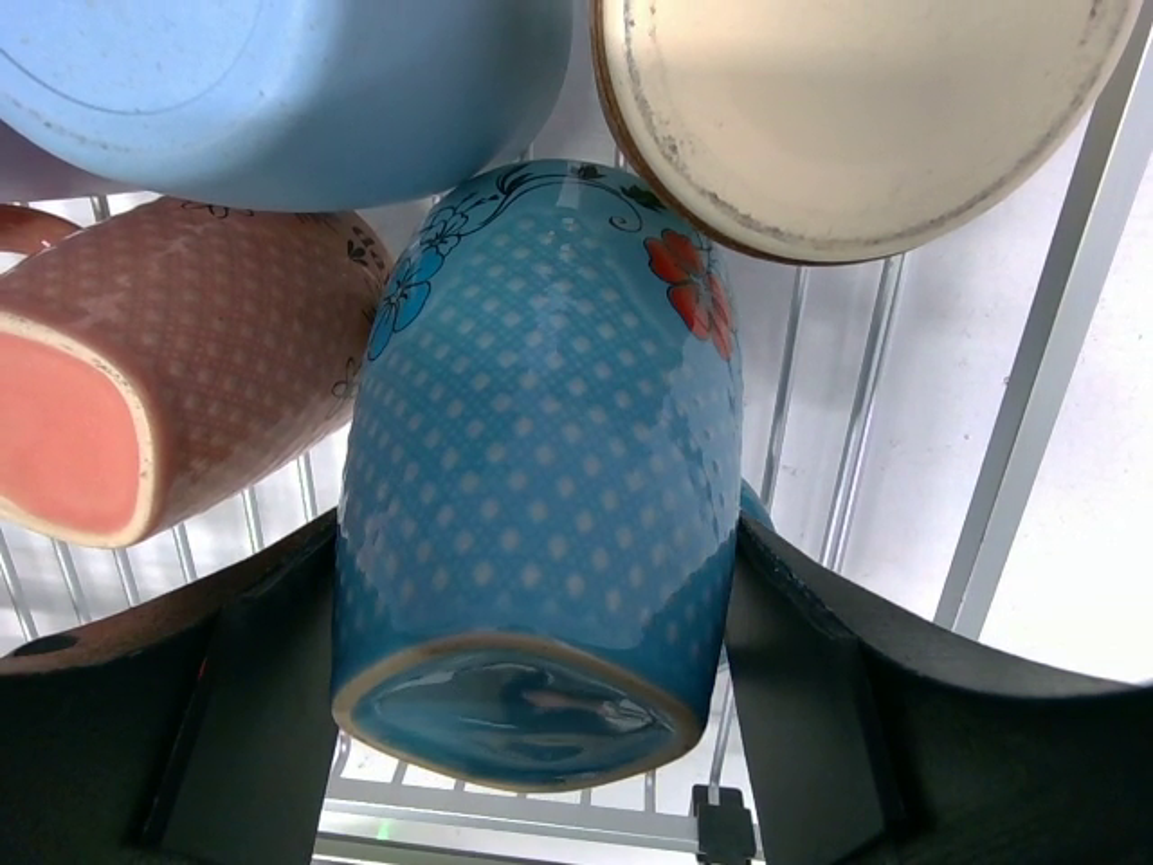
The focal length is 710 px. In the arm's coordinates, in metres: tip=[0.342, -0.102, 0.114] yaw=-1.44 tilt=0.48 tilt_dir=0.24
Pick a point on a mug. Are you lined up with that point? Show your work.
Mug: at (543, 496)
Spot straight below the gripper: (545, 520)
Offset right in the picture: about 0.005 m
Offset up in the picture: about 0.032 m
Picture right, in the arm's axes = (cos(yaw), sin(yaw)) = (cos(-1.44), sin(-1.44)) = (0.130, -0.991)
Picture up, in the arm's axes = (-sin(yaw), cos(yaw)) = (0.991, 0.130)
Move = offset right * picture right + offset up * picture up = 0.005 * (0.130, -0.991) + 0.032 * (0.991, 0.130) = (0.032, -0.001) m
Target = tip + move = (0.342, -0.102) + (0.032, -0.001) = (0.374, -0.103) m
Length of the move = sqrt(0.032^2 + (-0.001)^2) = 0.032 m
Lined up (within 0.02 m)? 0.032 >= 0.02, so no
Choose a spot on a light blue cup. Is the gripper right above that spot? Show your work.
Light blue cup: at (242, 103)
Spot straight below the gripper: (545, 520)
Offset right in the picture: about -0.028 m
Offset up in the picture: about 0.078 m
Picture right, in the arm's axes = (cos(yaw), sin(yaw)) = (cos(-1.44), sin(-1.44)) = (0.130, -0.991)
Picture up, in the arm's axes = (-sin(yaw), cos(yaw)) = (0.991, 0.130)
Move = offset right * picture right + offset up * picture up = -0.028 * (0.130, -0.991) + 0.078 * (0.991, 0.130) = (0.074, 0.038) m
Target = tip + move = (0.342, -0.102) + (0.074, 0.038) = (0.416, -0.064) m
Length of the move = sqrt(0.074^2 + 0.038^2) = 0.083 m
Lined up (within 0.02 m)? 0.083 >= 0.02, so no
